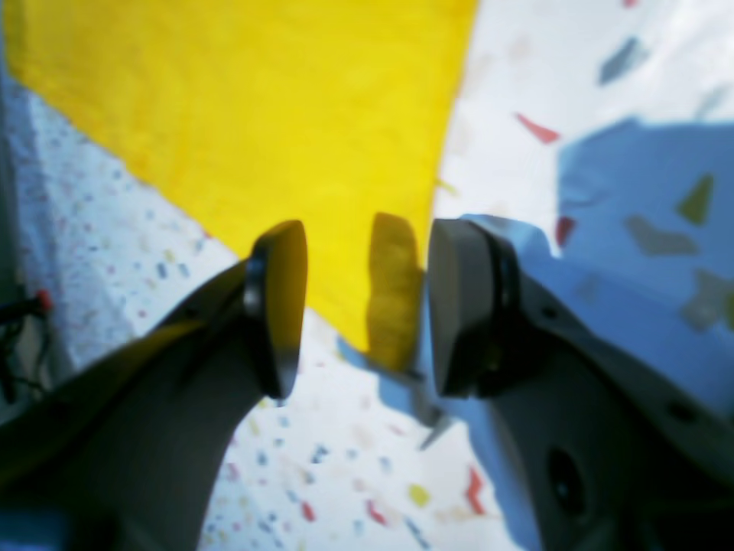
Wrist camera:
the spot at pixel (505, 438) vs the spot at pixel (30, 191) farther: spot at pixel (30, 191)
the T-shirt seen at (249, 99) distance from viewpoint (m): 0.186
the spot at pixel (131, 275) depth estimate (m): 0.354
spatial distance the spot at pixel (512, 194) to the spot at pixel (505, 438) (m): 0.076
